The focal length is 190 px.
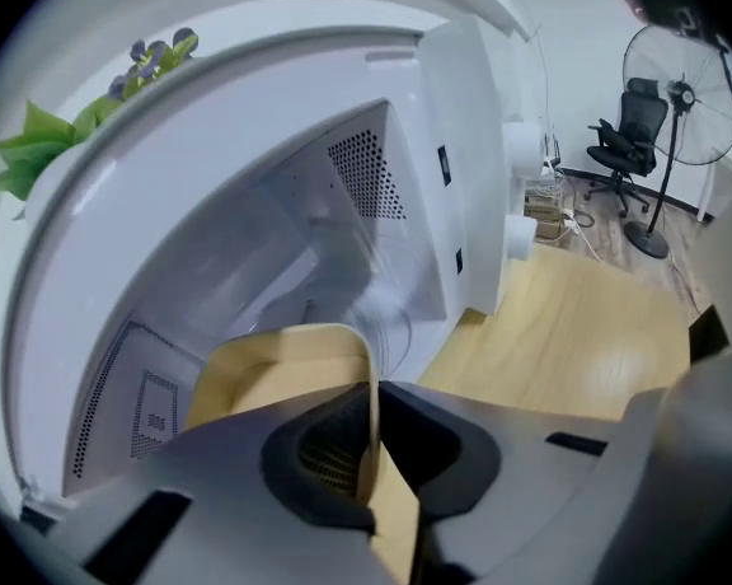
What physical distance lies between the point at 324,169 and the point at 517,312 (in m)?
0.255

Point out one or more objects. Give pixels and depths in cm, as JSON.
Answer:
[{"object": "tan container", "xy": [281, 366], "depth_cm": 15.0}]

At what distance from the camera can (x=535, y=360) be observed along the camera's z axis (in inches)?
6.13

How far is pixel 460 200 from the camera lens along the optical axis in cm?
12.0

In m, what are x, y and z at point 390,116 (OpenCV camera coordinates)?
(0.011, -0.082, 0.070)

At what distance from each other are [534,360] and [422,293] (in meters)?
0.144

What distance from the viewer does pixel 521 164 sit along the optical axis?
3.48 inches

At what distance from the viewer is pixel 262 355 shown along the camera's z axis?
5.88 inches

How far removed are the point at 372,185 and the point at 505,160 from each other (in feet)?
0.277

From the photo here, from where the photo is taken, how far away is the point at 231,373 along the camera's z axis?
0.151 metres

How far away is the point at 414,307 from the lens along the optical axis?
0.213m

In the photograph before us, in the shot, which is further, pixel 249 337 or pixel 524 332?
pixel 524 332

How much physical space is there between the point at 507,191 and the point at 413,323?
6.07 inches

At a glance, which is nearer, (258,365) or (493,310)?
(258,365)

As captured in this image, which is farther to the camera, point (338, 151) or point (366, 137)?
point (338, 151)

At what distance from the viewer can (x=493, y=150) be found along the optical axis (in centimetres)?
8.2

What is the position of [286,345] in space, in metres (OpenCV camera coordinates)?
(-0.063, 0.042, 0.144)

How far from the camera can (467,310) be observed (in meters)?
0.222
